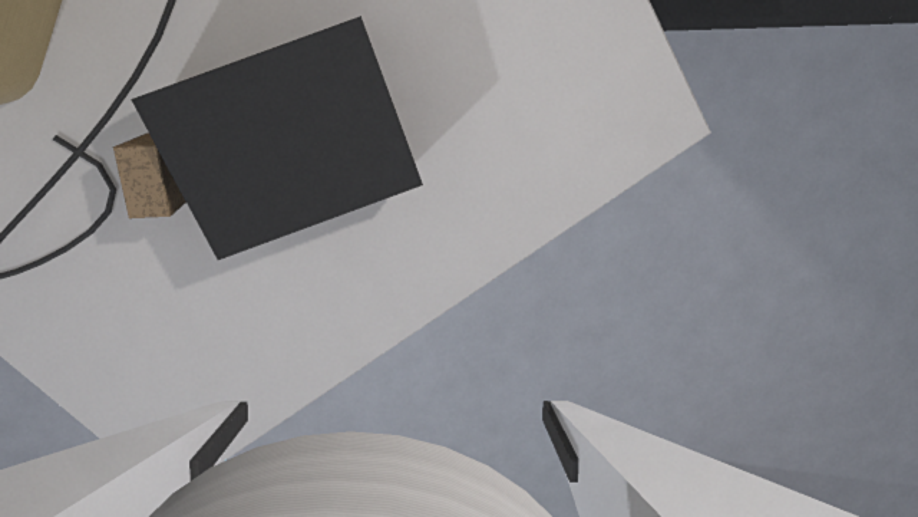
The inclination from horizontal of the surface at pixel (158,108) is 0°.
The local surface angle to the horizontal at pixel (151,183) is 0°.
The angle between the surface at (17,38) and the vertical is 0°.
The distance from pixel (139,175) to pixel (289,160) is 9 cm.
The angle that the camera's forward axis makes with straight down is 22°.
